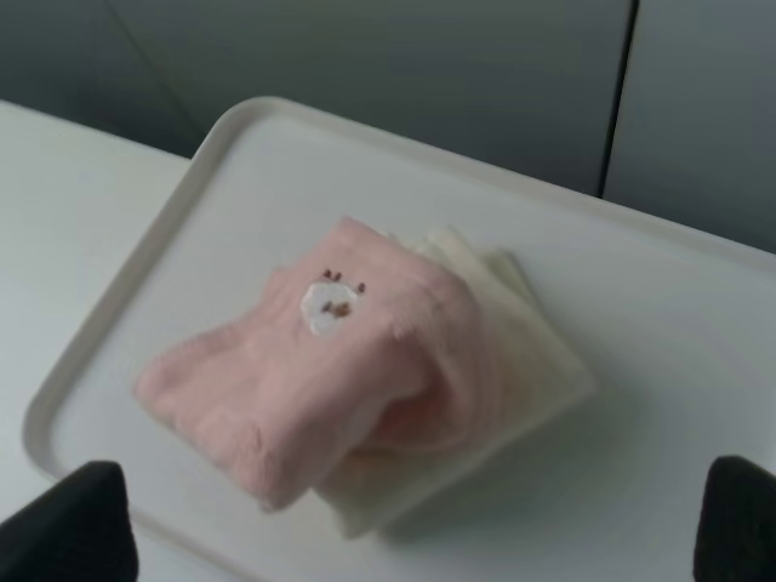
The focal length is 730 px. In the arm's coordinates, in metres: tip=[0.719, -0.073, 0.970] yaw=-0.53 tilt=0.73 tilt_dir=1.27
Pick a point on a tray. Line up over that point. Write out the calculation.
Tray: pixel (663, 303)
Going straight down, the gripper lands at: (499, 516)
Offset right in the picture ~ 0.090 m
Offset up in the picture ~ 0.106 m
Picture right, in the arm's axes = (cos(yaw), sin(yaw)) = (cos(-0.53), sin(-0.53)) = (0.863, -0.506)
Picture up, in the arm's axes = (-sin(yaw), cos(yaw)) = (0.506, 0.863)
Move = offset right * picture right + offset up * picture up = 0.090 * (0.863, -0.506) + 0.106 * (0.506, 0.863) = (0.131, 0.046) m
Goal = tip + move = (0.719, -0.073) + (0.131, 0.046) = (0.850, -0.027) m
Distance to move = sqrt(0.131**2 + 0.046**2) = 0.139 m
Lined up to begin with (within 0.02 m)? 0.139 >= 0.02, so no
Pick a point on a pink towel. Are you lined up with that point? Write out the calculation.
Pink towel: pixel (361, 351)
Going straight down, the gripper lands at: (499, 516)
Offset right in the picture ~ -0.045 m
Offset up in the picture ~ 0.062 m
Picture right, in the arm's axes = (cos(yaw), sin(yaw)) = (cos(-0.53), sin(-0.53)) = (0.863, -0.506)
Picture up, in the arm's axes = (-sin(yaw), cos(yaw)) = (0.506, 0.863)
Move = offset right * picture right + offset up * picture up = -0.045 * (0.863, -0.506) + 0.062 * (0.506, 0.863) = (-0.007, 0.076) m
Goal = tip + move = (0.719, -0.073) + (-0.007, 0.076) = (0.712, 0.003) m
Distance to move = sqrt((-0.007)**2 + 0.076**2) = 0.076 m
Lined up (within 0.02 m)? 0.076 >= 0.02, so no
